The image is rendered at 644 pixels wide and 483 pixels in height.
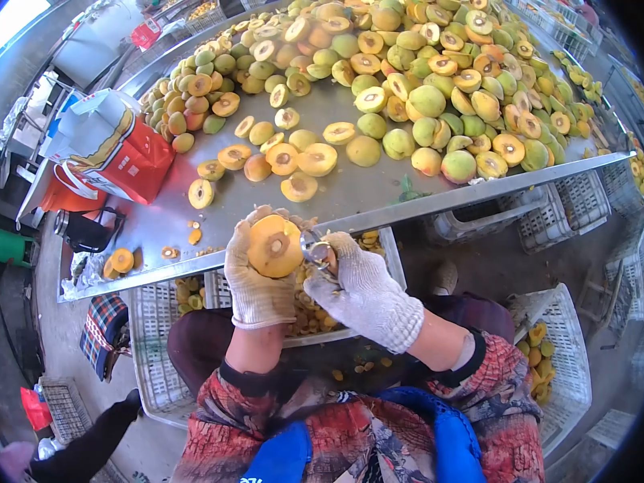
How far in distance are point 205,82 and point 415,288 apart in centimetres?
79.8

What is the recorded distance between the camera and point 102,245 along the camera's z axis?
1.611ft

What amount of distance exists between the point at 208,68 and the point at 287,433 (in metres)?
0.771

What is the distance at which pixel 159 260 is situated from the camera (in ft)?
1.542

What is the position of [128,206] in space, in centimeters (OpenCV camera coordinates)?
(-55.6, -10.1, 54.5)

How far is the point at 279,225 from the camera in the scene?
0.886 ft

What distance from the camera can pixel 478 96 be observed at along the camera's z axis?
32.7 centimetres

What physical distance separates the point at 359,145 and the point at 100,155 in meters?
0.519

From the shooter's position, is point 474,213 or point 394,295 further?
point 474,213

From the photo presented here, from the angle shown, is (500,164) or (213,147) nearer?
(500,164)

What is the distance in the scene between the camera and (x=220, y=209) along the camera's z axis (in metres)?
0.469

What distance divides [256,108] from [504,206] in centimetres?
83.9

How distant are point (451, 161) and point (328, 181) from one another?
228 millimetres

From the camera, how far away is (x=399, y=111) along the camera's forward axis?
1.394ft

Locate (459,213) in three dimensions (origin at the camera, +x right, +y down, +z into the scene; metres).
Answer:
(0.484, -0.095, 0.768)

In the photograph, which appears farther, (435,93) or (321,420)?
(435,93)

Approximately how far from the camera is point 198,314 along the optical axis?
1.331 feet

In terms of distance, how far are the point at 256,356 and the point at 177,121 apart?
1.913ft

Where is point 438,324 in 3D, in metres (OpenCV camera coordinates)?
(0.122, 0.085, 0.224)

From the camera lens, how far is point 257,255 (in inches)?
10.31

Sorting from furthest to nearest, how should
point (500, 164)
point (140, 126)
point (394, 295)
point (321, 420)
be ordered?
point (140, 126)
point (500, 164)
point (321, 420)
point (394, 295)

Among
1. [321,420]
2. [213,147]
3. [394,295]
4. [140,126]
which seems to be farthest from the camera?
[213,147]

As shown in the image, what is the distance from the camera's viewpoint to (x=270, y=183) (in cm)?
47.3
